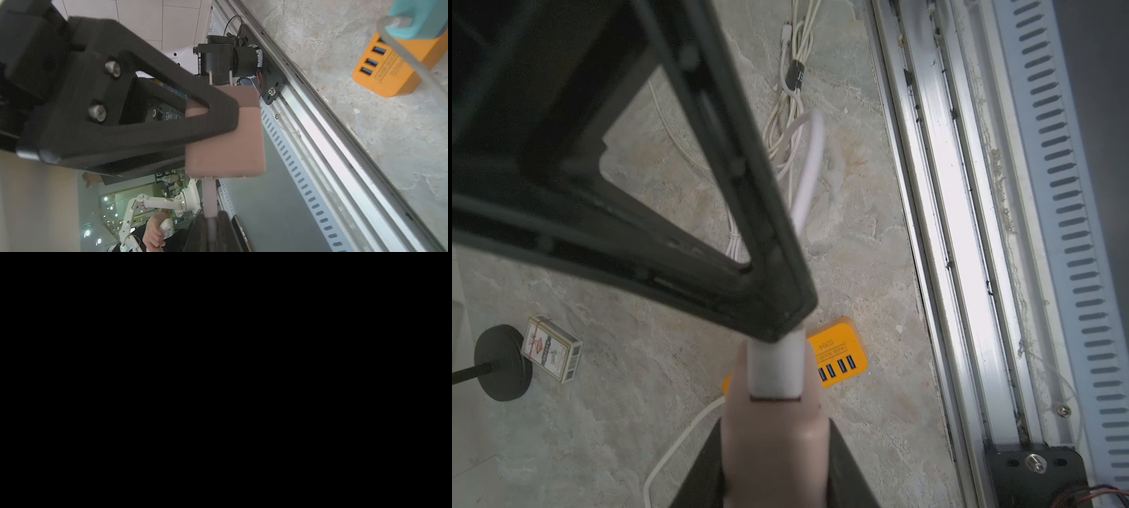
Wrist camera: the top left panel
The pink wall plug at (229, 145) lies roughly four centimetres from the fingertips.
